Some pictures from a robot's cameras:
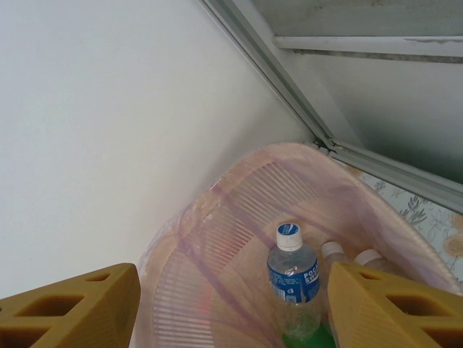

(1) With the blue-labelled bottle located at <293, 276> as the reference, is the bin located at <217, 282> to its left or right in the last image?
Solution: Left.
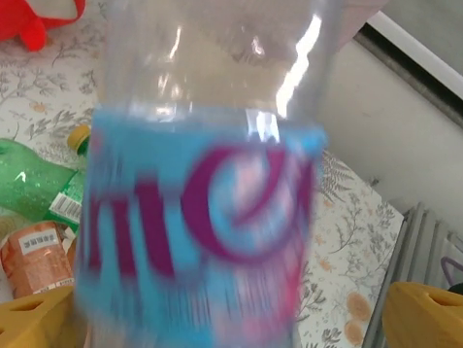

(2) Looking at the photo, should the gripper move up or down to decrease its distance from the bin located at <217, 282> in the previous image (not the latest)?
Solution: Down.
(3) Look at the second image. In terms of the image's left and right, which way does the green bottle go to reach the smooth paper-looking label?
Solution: Right.
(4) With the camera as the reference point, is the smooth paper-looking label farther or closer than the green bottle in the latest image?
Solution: Closer.
